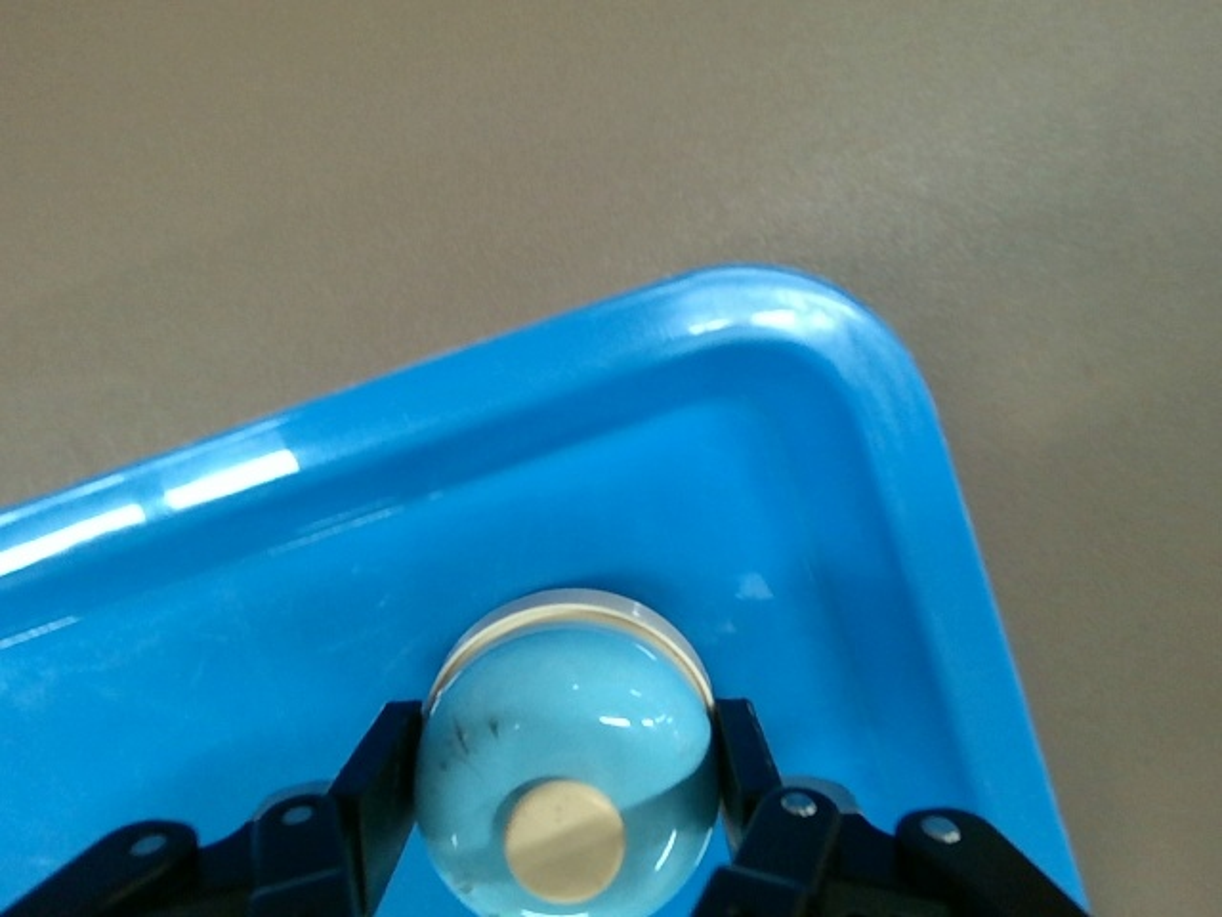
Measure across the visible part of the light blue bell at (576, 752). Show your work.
Real span: about 5.3 cm
Edges: (419, 752), (715, 752)
Span in pixels = 715 - 419 = 296 px
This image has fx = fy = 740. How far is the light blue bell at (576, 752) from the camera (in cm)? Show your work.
Distance = focal length * real span / span in pixels = 740 * 5.3 / 296 = 13.2 cm
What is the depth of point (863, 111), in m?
0.164
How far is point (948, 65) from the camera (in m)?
0.163
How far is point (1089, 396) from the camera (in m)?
0.168
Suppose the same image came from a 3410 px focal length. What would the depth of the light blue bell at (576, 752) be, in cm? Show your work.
Distance = focal length * real span / span in pixels = 3410 * 5.3 / 296 = 61.1 cm
